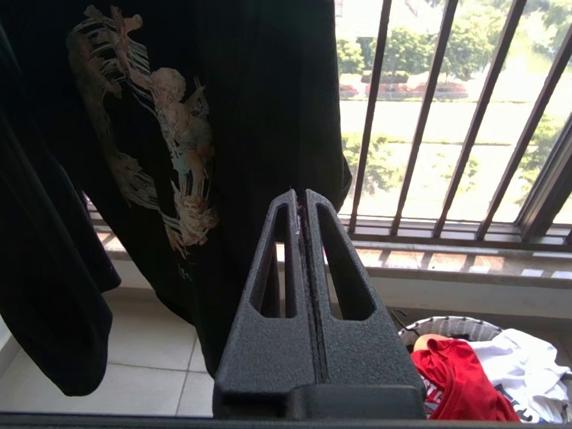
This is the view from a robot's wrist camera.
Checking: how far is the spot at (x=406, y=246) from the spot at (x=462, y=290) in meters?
0.23 m
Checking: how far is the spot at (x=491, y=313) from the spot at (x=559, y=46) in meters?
0.84 m
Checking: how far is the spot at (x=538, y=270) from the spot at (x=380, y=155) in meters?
0.62 m
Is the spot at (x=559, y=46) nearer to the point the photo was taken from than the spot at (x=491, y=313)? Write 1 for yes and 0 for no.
1
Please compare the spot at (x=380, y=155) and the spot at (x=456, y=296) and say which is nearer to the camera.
the spot at (x=380, y=155)
